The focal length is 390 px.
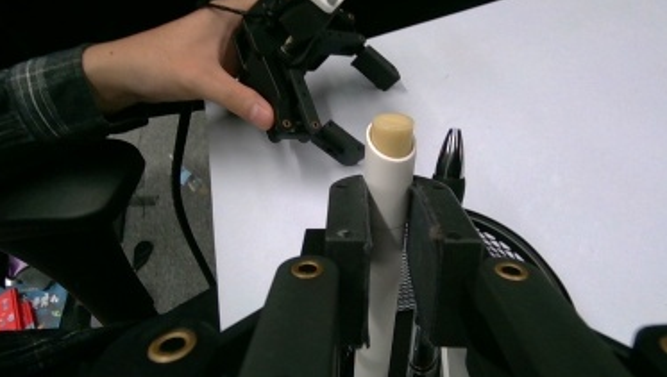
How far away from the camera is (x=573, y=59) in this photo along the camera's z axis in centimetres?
33.2

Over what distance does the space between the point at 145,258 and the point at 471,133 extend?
3.525 feet

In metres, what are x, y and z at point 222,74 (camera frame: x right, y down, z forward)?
(-0.076, -0.079, 0.267)

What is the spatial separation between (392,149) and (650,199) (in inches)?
9.35

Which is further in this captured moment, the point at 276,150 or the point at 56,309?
the point at 56,309

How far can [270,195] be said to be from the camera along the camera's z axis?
297mm

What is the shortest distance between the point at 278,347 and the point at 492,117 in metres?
0.299

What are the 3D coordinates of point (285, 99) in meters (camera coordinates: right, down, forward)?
(-0.033, -0.061, 0.265)

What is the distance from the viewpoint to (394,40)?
1.326 feet

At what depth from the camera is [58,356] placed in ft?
1.099

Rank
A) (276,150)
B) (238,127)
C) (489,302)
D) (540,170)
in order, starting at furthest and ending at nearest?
1. (238,127)
2. (276,150)
3. (540,170)
4. (489,302)

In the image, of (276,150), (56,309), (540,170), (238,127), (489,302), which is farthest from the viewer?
(56,309)

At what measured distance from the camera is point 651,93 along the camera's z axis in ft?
0.954

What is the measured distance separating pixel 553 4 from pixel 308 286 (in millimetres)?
456

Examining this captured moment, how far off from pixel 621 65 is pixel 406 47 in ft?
0.624

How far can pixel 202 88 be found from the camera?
0.266 meters

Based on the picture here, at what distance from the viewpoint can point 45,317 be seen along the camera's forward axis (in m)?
1.027

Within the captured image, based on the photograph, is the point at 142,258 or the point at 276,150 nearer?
the point at 276,150

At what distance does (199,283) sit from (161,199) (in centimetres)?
36.5

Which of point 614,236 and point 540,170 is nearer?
point 614,236

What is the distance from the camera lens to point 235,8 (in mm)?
272

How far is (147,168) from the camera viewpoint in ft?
4.542

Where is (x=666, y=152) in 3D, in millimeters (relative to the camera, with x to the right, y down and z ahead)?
(229, -25, 256)
